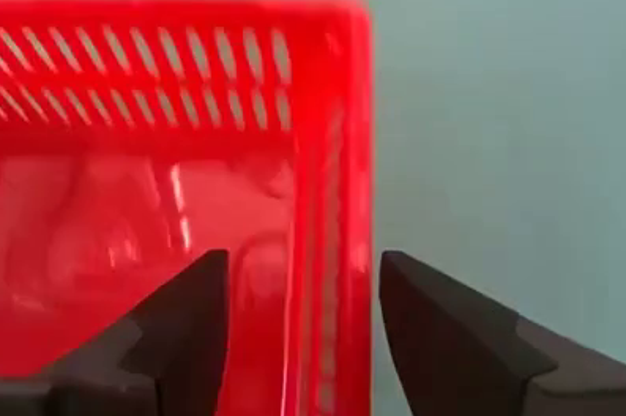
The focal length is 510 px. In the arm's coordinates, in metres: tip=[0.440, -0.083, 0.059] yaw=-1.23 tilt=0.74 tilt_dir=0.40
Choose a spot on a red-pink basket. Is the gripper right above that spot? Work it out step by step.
Red-pink basket: pixel (49, 194)
Going straight down, the gripper lands at: (303, 301)
Offset right in the image ≈ -0.081 m
Offset up in the image ≈ 0.035 m
Image right, in the arm's axes = (cos(yaw), sin(yaw)) = (cos(-1.23), sin(-1.23)) = (0.334, -0.942)
Image up, in the arm's axes = (-sin(yaw), cos(yaw)) = (0.942, 0.334)
Move = offset right × image right + offset up × image up = -0.081 × (0.334, -0.942) + 0.035 × (0.942, 0.334) = (0.006, 0.088) m
New position = tip + move = (0.440, -0.083) + (0.006, 0.088) = (0.446, 0.005) m
Distance to move = √(0.006² + 0.088²) = 0.088 m
Lined up (within 0.02 m)? 0.088 ≥ 0.02, so no
